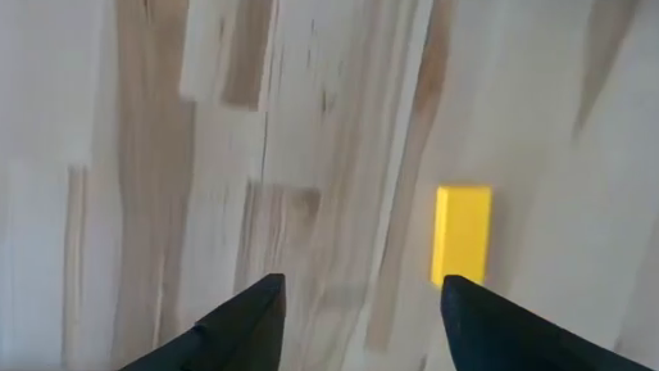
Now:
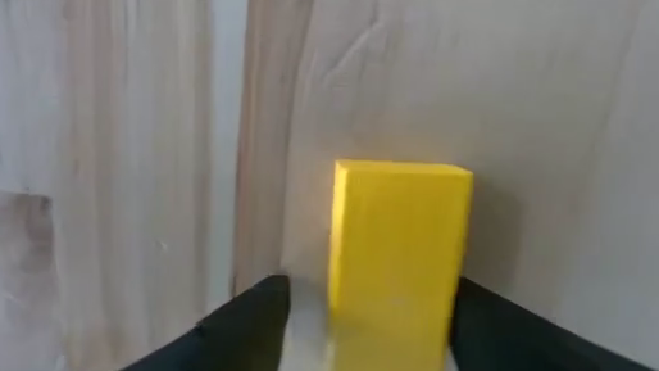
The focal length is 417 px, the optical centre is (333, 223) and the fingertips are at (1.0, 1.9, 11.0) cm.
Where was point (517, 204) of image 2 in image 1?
[508, 205]
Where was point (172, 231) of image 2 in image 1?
[366, 214]
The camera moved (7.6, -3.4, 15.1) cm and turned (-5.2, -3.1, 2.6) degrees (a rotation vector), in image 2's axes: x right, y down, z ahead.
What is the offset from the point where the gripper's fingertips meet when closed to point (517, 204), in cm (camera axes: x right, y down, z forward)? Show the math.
Match in image 1: (508, 205)
Lens distortion: small
Corrected for the turn = (508, 205) rotated by (5.2, 3.1, -2.6) degrees = (535, 157)
Shift in y = 157 - 204 = -47 px
Pixels from centre = 157 - 223 = -66 px
Depth = (focal length * move down - pixels from centre * move ahead) / shift = (417 * (-3.4) - (-66) * 15.1) / (-47) = (-1417.8 - (-996.6)) / (-47) = -421.2 / (-47) = 9.0 cm
Right of the camera = (x - centre x) * depth / focal length = (517 - 333) * 9.0 / 417 = 4.0 cm
Down from the camera = (y - centre y) * depth / focal length = (204 - 223) * 9.0 / 417 = -0.4 cm
From the fingertips = (right, down, depth) - fingertips = (4.0, -0.4, 9.0) - (1.0, 1.9, 11.0) = (3.0, -2.3, -2.0) cm
Between the fingers? no
